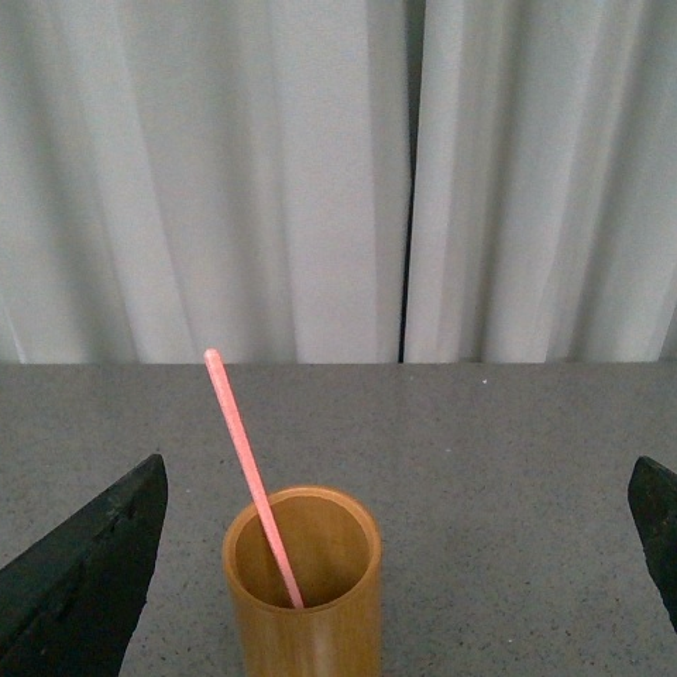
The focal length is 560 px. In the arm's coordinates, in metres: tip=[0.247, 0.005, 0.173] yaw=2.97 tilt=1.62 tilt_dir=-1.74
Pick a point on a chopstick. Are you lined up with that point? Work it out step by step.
Chopstick: pixel (251, 473)
Where the gripper would land, going straight down: below the image
Offset right in the image ≈ -0.060 m
Offset up in the image ≈ 0.157 m
Image right, in the arm's axes = (cos(yaw), sin(yaw)) = (cos(2.97), sin(2.97)) = (-0.985, 0.171)
Image up, in the arm's axes = (-sin(yaw), cos(yaw)) = (-0.171, -0.985)
Move = offset right × image right + offset up × image up = -0.060 × (-0.985, 0.171) + 0.157 × (-0.171, -0.985) = (0.032, -0.165) m
Target = tip + move = (0.247, 0.005) + (0.032, -0.165) = (0.279, -0.160) m
Length of the move = √(0.032² + (-0.165)²) = 0.168 m
Lined up (within 0.02 m)? 0.168 ≥ 0.02, so no
